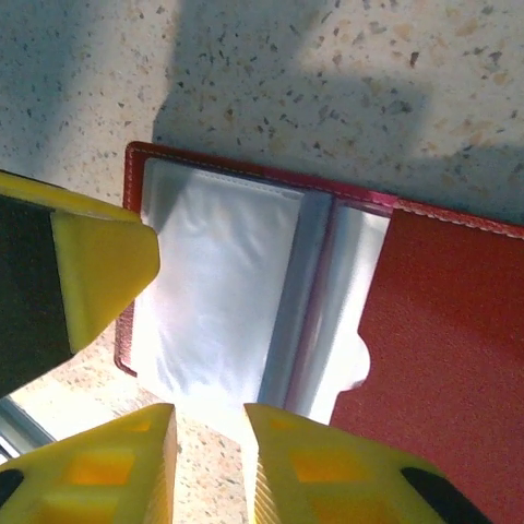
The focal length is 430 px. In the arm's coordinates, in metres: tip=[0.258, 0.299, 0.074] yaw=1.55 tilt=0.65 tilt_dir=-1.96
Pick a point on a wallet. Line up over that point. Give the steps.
Wallet: at (454, 388)
Going straight down, the gripper lands at: (308, 340)
Gap right in the picture ≈ 0.041 m
Gap up in the picture ≈ -0.004 m
Picture right, in the arm's axes = (cos(yaw), sin(yaw)) = (cos(1.55), sin(1.55)) = (0.021, 1.000)
Picture up, in the arm's axes = (-sin(yaw), cos(yaw)) = (-1.000, 0.021)
Move = gap right × picture right + gap up × picture up = 0.041 × (0.021, 1.000) + (-0.004) × (-1.000, 0.021) = (0.005, 0.041) m
Target = tip + move = (0.258, 0.299) + (0.005, 0.041) = (0.263, 0.340) m
Length of the move = √(0.005² + 0.041²) = 0.041 m
Lined up before the move (within 0.02 m)? 0.041 ≥ 0.02, so no
